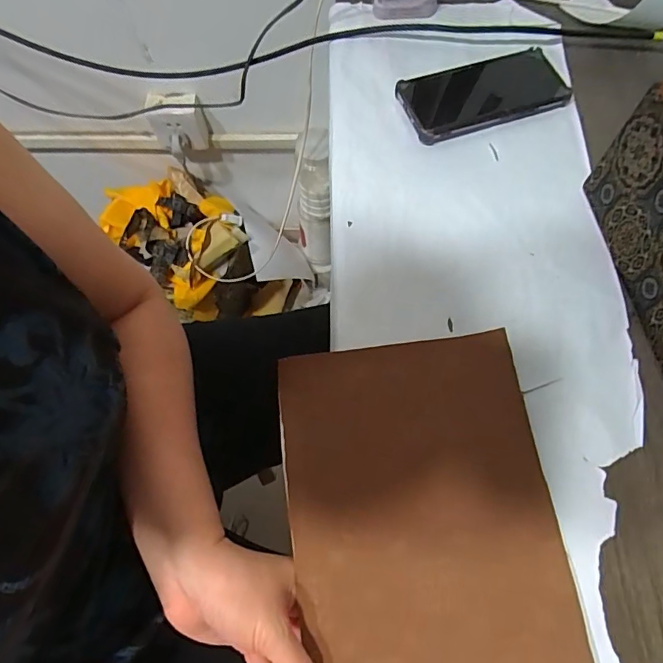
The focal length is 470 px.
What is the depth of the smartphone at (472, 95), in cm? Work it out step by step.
Edge pixels: (407, 117), (558, 73)
Physical span parallel to the image plane ≈ 16.2 cm
Span in pixels = √((558 − 407)² + (117 − 73)²) = 157 px
Depth = focal length × physical span / span in pixels = 470 × 16.2 / 157 = 48.5 cm
